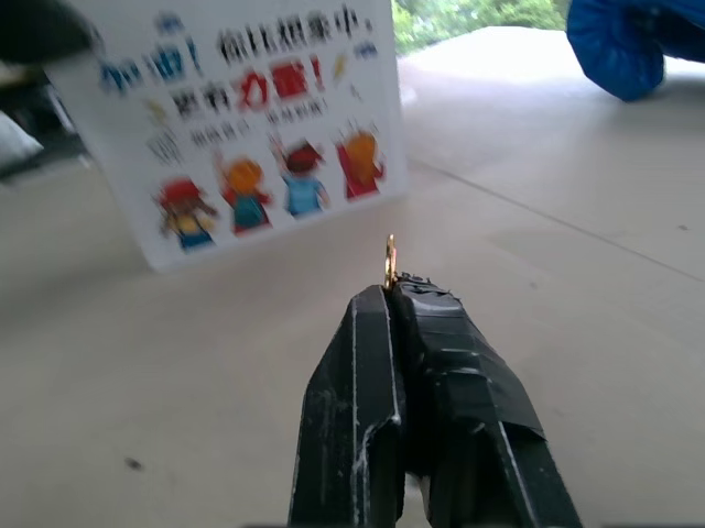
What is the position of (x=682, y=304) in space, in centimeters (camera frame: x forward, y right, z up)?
(16.5, 13.1, -1.5)

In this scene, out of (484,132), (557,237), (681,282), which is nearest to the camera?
(681,282)

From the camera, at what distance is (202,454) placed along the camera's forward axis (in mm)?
146

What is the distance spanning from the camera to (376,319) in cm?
7.5

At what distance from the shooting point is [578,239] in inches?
8.33

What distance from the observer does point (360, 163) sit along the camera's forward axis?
0.245 meters

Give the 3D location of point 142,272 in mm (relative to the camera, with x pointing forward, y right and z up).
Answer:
(257, -118, -4)

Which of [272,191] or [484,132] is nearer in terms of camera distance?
[272,191]

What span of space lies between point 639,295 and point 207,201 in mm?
207

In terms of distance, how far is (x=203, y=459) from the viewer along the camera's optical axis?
0.475 ft

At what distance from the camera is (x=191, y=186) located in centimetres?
22.9

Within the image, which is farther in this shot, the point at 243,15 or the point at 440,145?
the point at 440,145

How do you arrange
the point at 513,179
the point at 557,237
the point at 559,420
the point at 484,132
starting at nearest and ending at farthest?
the point at 559,420
the point at 557,237
the point at 513,179
the point at 484,132

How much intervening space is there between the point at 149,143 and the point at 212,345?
106 millimetres

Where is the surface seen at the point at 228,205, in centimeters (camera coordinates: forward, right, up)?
(23.7, -6.2, 3.3)

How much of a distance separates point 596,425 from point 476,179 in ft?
0.608

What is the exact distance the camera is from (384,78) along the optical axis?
228 mm

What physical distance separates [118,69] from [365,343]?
0.648ft

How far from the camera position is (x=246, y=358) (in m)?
0.182

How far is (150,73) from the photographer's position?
7.98 inches

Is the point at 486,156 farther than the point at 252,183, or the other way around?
the point at 486,156

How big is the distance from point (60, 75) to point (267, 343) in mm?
153
